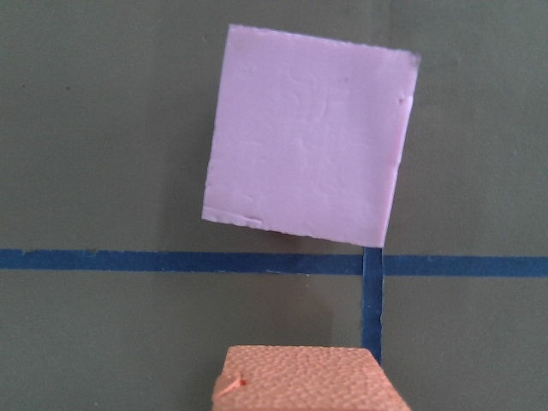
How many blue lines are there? There are two blue lines, one running across and one meeting it from below.
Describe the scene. A pale purple, square-faced block sits slightly tilted on a dull grey surface marked with blue lines. A textured, salmon-orange piece pokes in at the bottom edge, probably part of the gripper.
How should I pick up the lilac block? Grip it gently by two opposite sides, as its surface looks easy to dent.
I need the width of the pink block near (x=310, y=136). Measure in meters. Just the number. 0.061
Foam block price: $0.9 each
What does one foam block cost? $0.9
